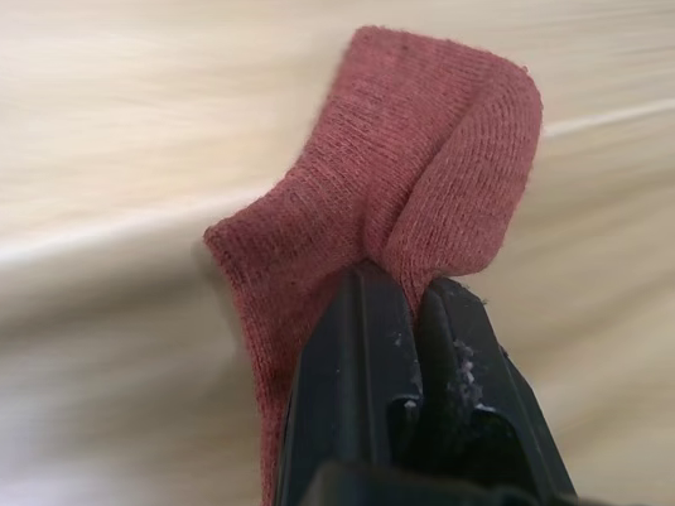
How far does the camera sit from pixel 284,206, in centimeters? 10.0 centimeters
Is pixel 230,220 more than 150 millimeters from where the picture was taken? no
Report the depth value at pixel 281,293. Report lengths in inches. 3.7 inches
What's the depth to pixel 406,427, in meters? 0.061 meters
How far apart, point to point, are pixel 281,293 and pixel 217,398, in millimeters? 23 millimeters
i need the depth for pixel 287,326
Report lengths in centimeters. 9.3 centimeters
